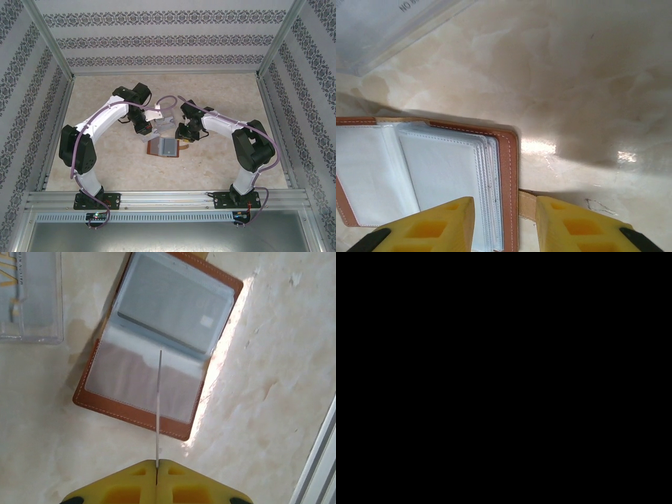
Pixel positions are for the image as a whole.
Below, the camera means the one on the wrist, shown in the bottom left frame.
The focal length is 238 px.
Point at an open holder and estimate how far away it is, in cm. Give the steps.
Position in the image: (168, 312)
Edge pixels: (129, 422), (189, 252)
Size in the image = √((189 − 129)² + (422 − 252)²) = 180 px
Actual size ≈ 15.6 cm
Depth = focal length × actual size ÷ size in the image = 238 × 15.6 ÷ 180 = 20.6 cm
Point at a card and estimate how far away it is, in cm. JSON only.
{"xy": [8, 280], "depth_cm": 16.3}
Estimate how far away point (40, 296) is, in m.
0.193
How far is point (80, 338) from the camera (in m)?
0.205
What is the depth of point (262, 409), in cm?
25.1
